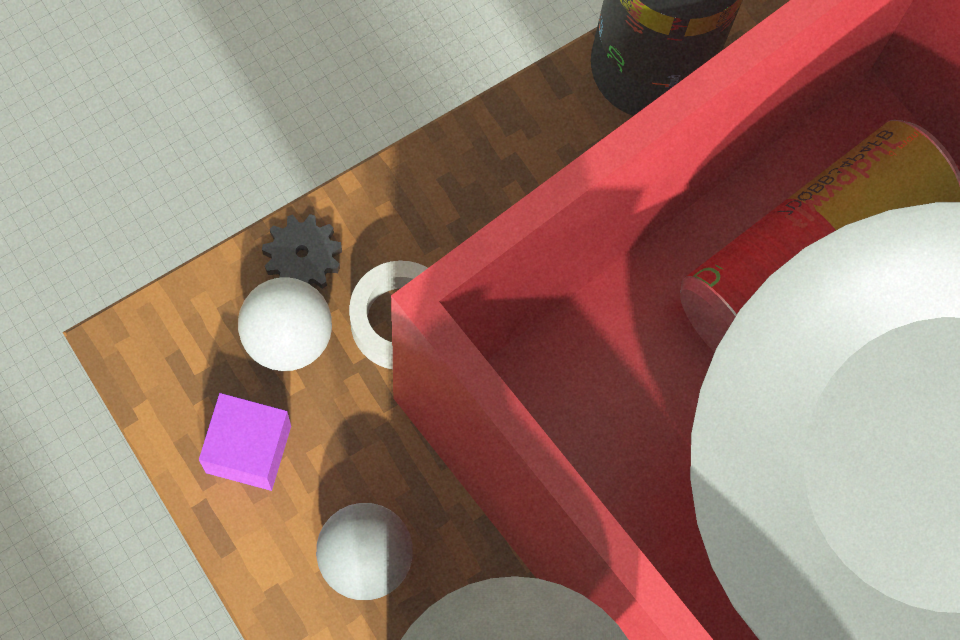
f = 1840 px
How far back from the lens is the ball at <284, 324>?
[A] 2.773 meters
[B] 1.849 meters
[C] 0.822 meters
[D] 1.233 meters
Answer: C
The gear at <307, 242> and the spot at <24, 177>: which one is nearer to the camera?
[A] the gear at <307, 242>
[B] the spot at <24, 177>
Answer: A
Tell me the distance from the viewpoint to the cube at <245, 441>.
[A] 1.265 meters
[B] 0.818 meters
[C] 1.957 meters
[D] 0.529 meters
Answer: B
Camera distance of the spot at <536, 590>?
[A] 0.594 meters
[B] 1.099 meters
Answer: A
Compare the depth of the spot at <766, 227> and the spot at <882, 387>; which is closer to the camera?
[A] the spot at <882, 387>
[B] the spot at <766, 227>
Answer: A
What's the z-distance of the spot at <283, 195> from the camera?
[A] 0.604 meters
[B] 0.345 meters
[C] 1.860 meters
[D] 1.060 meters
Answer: C
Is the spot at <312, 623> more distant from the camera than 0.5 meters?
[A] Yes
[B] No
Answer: A
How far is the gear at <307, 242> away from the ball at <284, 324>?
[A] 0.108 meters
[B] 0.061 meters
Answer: B
